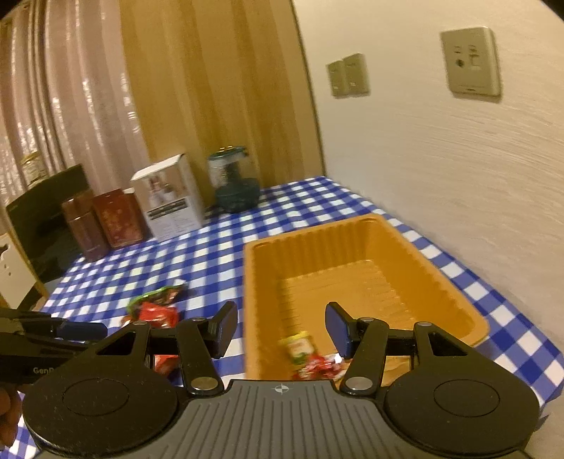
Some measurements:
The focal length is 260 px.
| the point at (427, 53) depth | 25 cm |
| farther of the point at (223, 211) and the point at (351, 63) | The point at (223, 211) |
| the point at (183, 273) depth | 48 cm |
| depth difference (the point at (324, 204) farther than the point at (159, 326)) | 27 cm |
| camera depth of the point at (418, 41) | 25 cm |
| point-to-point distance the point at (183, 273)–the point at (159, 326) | 15 cm |
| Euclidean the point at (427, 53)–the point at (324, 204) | 42 cm |
